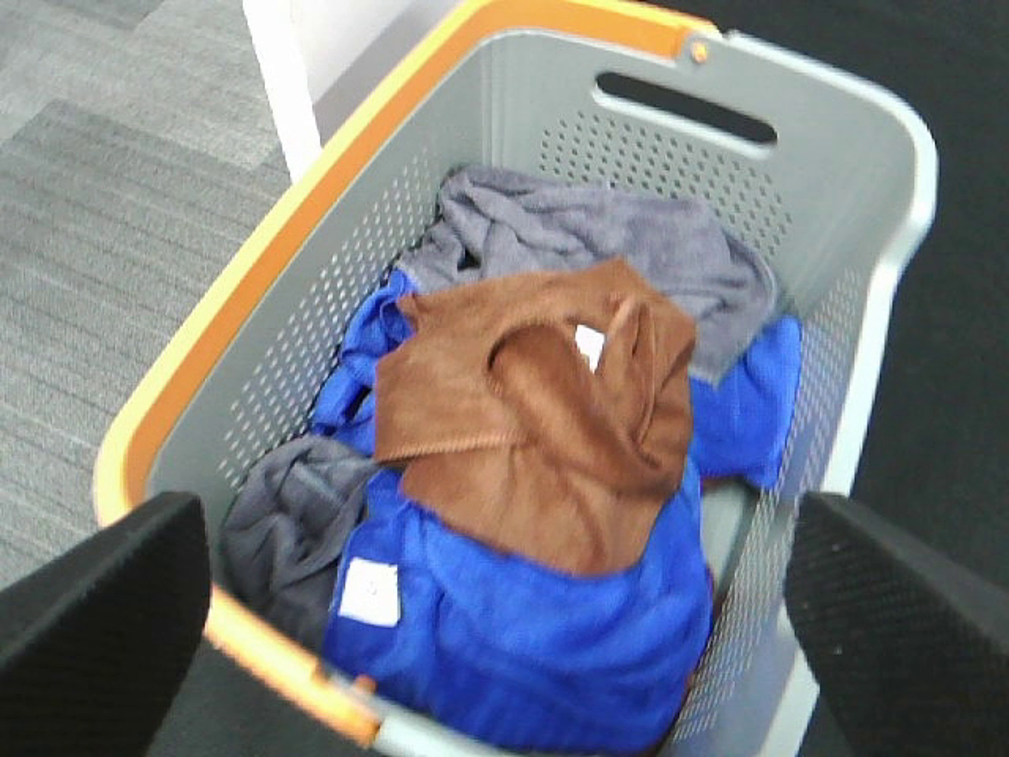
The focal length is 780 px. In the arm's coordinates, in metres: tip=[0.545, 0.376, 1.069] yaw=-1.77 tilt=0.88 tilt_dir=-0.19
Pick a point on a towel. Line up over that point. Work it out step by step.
Towel: pixel (536, 409)
Spot straight below the gripper: (484, 712)
Offset right in the image ≈ 0.022 m
Offset up in the image ≈ 0.127 m
Image right, in the arm's axes = (cos(yaw), sin(yaw)) = (cos(-1.77), sin(-1.77)) = (-0.198, -0.980)
Image up, in the arm's axes = (-sin(yaw), cos(yaw)) = (0.980, -0.198)
Move = offset right × image right + offset up × image up = 0.022 × (-0.198, -0.980) + 0.127 × (0.980, -0.198) = (0.120, -0.047) m
Goal = tip + move = (0.545, 0.376) + (0.120, -0.047) = (0.665, 0.329) m
Length of the move = √(0.120² + (-0.047)²) = 0.129 m
Lined up to begin with (within 0.02 m)? 0.129 ≥ 0.02, so no
